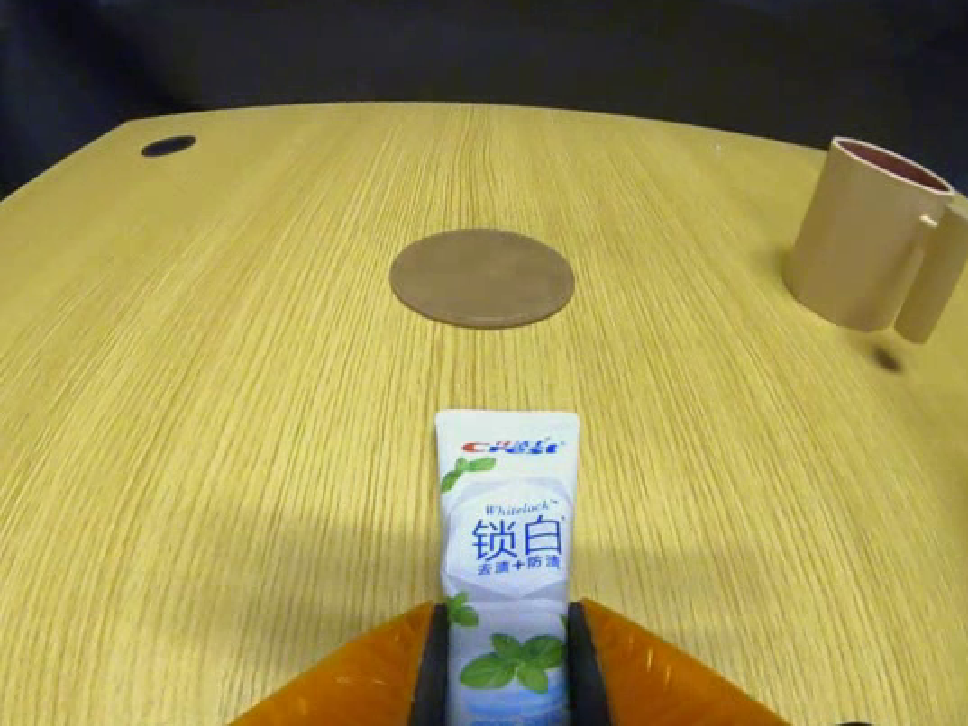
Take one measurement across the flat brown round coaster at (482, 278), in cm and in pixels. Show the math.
Actual size ≈ 9.6 cm
Edges: (388, 278), (574, 278)
Size in pixels = 574 − 388 = 186 px
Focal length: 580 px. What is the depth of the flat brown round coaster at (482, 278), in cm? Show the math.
Distance from the camera = focal length × actual size ÷ size in pixels = 580 × 9.6 ÷ 186 = 29.9 cm
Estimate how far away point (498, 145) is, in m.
0.458
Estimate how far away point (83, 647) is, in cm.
12.3
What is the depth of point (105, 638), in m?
0.127
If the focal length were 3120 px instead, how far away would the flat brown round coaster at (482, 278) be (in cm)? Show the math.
Distance from the camera = focal length × actual size ÷ size in pixels = 3120 × 9.6 ÷ 186 = 161.0 cm
